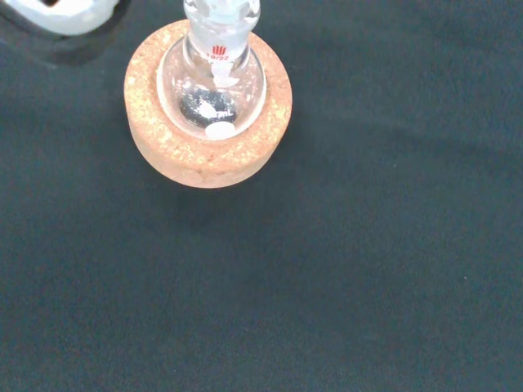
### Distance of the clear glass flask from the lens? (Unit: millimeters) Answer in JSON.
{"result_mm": 214}

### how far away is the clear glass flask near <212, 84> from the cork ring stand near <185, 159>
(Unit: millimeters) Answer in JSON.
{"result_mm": 35}

